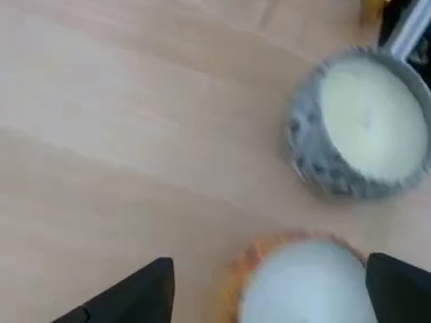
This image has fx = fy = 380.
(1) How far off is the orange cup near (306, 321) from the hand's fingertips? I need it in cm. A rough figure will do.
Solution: ~3 centimeters
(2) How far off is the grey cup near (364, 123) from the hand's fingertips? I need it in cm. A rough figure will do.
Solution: ~8 centimeters
